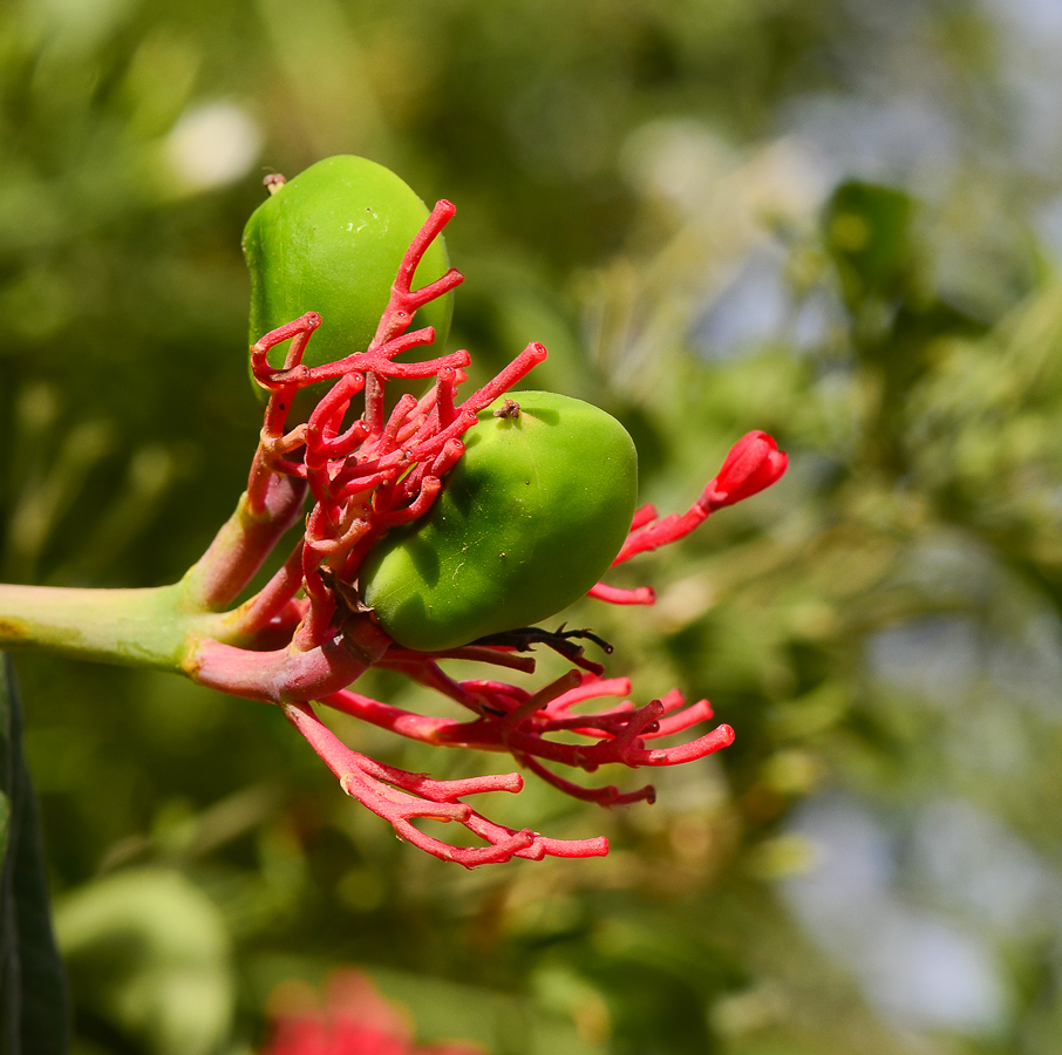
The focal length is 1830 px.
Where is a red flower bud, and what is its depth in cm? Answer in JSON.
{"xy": [747, 470], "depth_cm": 15.2}
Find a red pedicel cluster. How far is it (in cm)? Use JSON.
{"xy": [354, 642], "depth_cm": 14.5}
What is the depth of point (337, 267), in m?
0.151
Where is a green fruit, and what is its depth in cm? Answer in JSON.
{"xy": [510, 525], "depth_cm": 14.0}
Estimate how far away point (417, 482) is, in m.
0.143
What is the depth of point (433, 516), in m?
0.143
